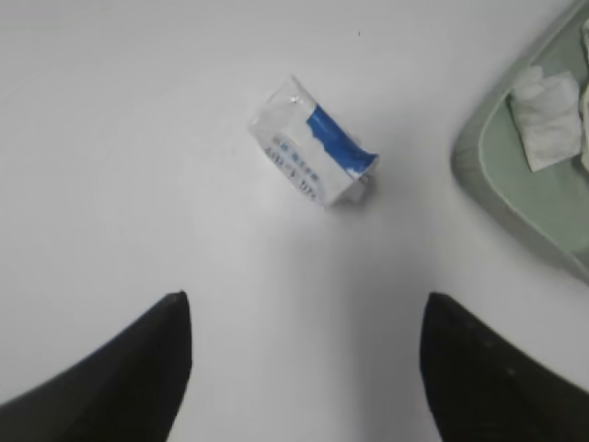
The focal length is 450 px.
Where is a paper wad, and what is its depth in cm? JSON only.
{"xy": [545, 129], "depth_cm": 30.7}
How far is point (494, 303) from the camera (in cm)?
33.3
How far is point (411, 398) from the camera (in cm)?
33.7
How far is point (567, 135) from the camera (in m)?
0.30
